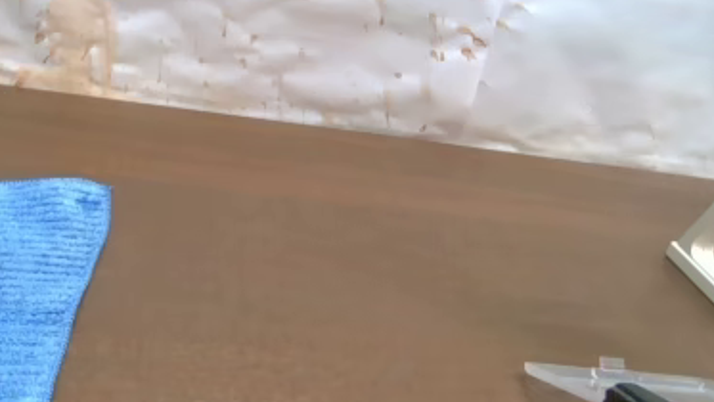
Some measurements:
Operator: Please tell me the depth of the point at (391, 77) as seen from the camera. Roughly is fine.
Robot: That's 63 centimetres.
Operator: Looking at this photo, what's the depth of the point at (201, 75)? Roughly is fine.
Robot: 59 centimetres, roughly.
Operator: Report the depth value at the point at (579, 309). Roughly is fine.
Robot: The point at (579, 309) sits about 46 centimetres away.
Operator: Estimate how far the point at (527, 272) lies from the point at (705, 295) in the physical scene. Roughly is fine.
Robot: Around 15 centimetres.
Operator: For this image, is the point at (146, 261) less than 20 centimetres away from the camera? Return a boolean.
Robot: False
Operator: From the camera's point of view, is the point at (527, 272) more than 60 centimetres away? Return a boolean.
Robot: False
